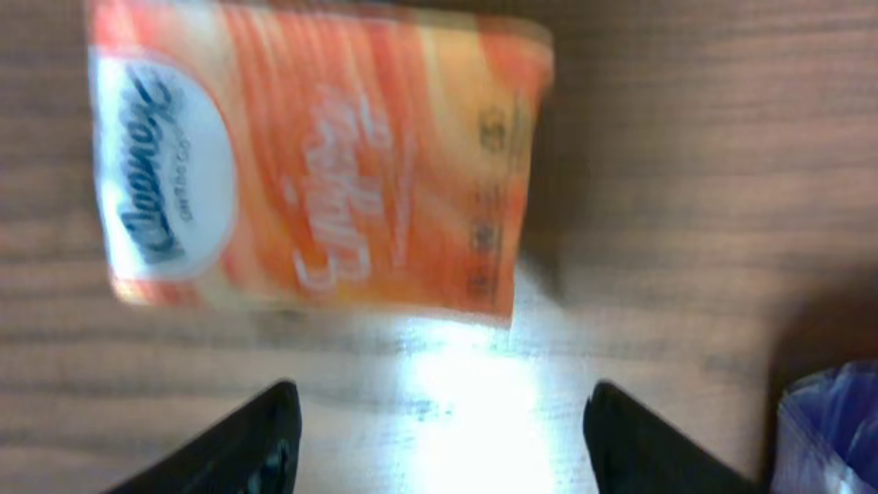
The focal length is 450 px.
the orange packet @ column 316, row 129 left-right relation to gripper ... left
